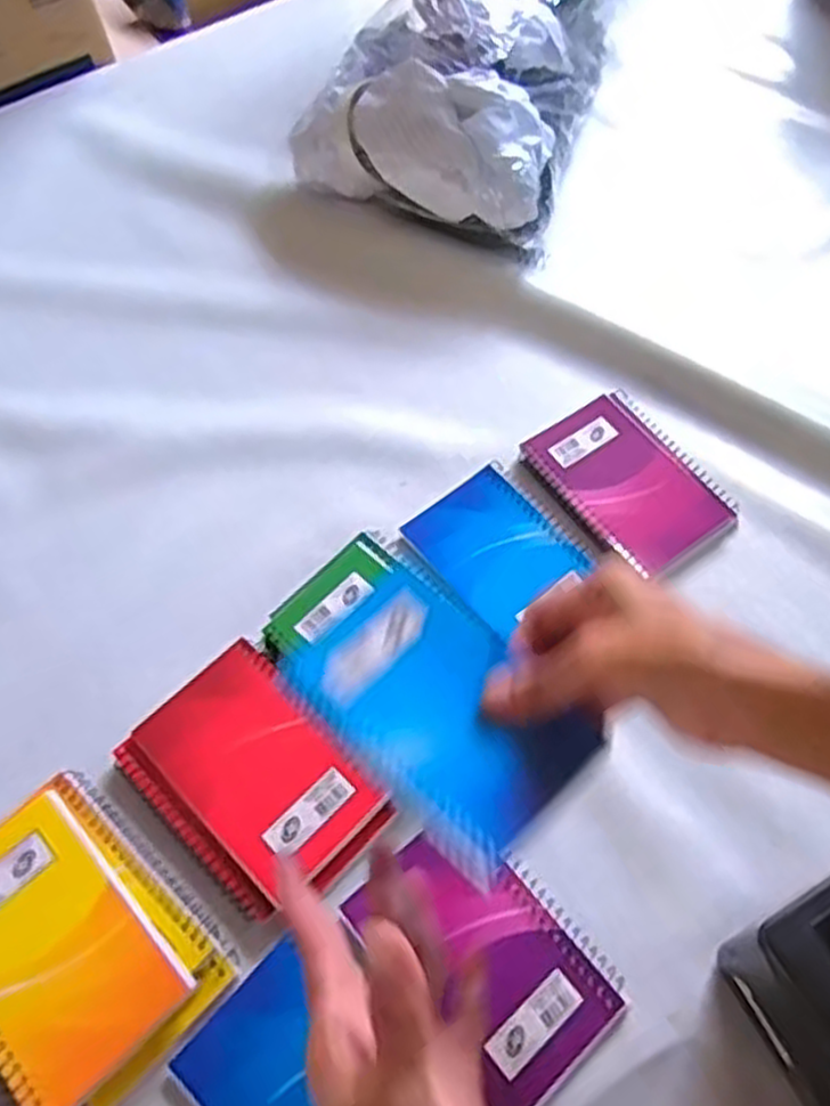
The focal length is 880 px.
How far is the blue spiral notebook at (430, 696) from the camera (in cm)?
38.6
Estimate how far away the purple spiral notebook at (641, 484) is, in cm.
60.0
